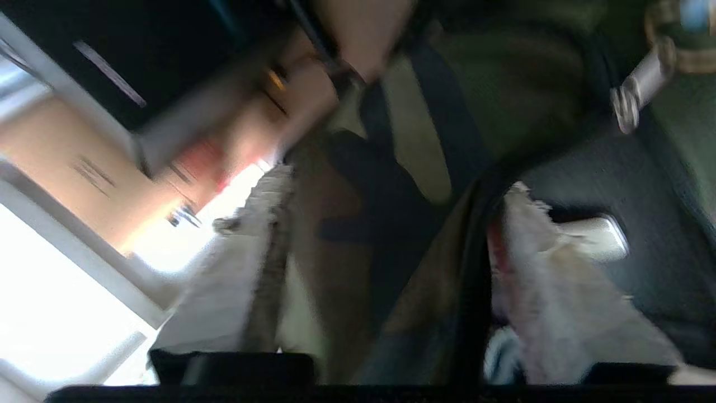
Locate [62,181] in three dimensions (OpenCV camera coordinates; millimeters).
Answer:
(-438, -33, 528)

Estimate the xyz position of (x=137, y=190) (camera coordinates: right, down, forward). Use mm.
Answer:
(-342, -21, 553)

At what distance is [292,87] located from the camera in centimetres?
58.9

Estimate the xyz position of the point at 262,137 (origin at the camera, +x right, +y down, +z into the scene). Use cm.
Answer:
(-17.3, -11.7, 64.2)

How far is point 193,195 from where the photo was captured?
57.9 centimetres

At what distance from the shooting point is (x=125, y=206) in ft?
1.799

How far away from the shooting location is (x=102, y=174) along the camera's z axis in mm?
541

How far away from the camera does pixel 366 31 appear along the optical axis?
16.34 inches

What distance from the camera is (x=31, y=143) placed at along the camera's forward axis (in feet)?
1.695

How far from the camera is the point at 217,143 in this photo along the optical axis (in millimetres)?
603

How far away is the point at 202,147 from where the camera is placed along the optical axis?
0.585m

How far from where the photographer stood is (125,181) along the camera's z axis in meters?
0.549
